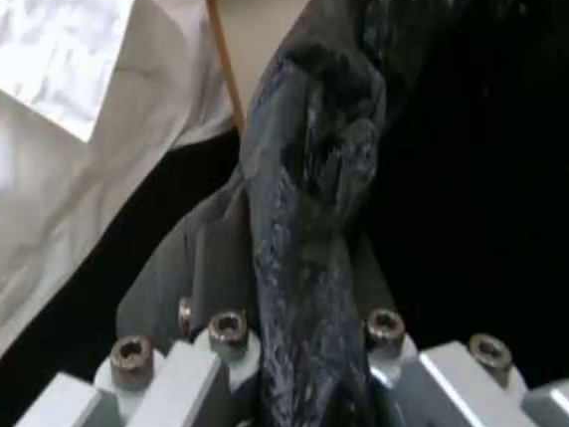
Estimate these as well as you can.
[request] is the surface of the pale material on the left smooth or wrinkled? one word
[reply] Wrinkled
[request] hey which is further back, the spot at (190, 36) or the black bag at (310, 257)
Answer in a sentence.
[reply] I'd go with the spot at (190, 36).
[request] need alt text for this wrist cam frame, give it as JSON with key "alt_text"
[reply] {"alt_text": "Close-up from a gripper camera of shiny, crumpled black plastic between metal gripper parts with bolts, with pale crumpled material at the upper left."}
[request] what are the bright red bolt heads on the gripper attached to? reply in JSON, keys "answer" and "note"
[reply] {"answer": "light-coloured gripper parts along the bottom of the frame", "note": "the bolt heads aren't bright red, they're a brownish metallic colour"}
